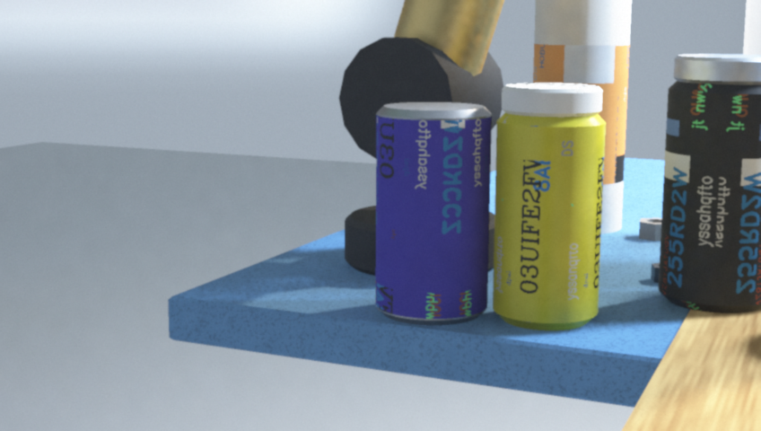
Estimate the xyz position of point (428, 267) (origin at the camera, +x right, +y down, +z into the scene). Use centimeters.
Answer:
(2.7, 2.9, 63.3)

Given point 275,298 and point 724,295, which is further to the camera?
point 275,298

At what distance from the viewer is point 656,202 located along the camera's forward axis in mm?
1063

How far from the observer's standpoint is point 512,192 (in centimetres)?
62.4

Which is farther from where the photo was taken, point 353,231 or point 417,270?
point 353,231

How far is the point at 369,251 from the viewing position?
75.8 centimetres

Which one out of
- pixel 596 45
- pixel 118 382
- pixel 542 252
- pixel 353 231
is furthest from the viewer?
pixel 118 382

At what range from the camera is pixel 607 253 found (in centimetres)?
83.7

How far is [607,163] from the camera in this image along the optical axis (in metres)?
0.902

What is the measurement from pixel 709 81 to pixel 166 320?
237.0 cm

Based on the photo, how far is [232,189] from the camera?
4.958 meters

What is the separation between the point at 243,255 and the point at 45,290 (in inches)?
27.06

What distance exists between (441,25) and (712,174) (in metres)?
0.199

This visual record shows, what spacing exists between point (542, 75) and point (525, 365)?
1.155ft

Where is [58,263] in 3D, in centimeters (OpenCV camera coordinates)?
(-99.7, 14.9, 350.6)

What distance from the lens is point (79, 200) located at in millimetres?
4658

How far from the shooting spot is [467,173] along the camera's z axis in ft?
2.064
